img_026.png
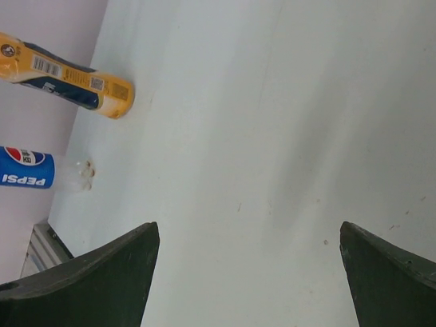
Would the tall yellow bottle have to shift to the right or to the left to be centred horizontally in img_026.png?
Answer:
right
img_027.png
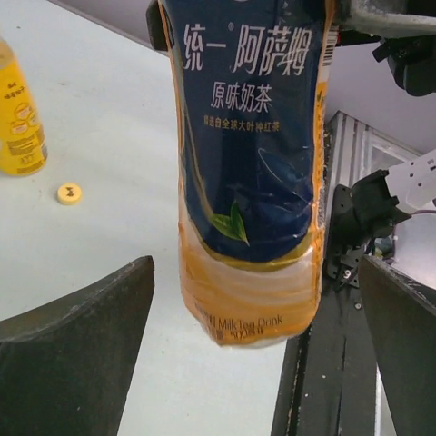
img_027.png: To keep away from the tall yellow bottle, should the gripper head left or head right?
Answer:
right
